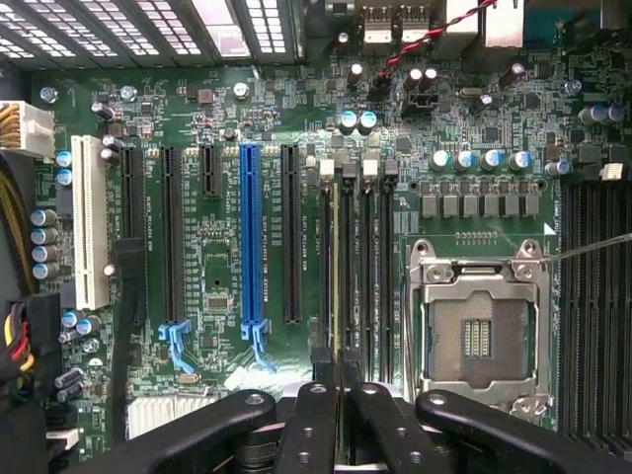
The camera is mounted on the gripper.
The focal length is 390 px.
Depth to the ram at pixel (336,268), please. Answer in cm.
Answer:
20 cm
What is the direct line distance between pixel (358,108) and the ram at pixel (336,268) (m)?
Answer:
0.08 m
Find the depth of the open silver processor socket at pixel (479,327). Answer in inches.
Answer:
8 in
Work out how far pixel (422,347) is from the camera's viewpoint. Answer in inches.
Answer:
8 in
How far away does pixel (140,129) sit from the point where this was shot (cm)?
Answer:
20 cm
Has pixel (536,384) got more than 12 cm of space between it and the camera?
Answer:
Yes
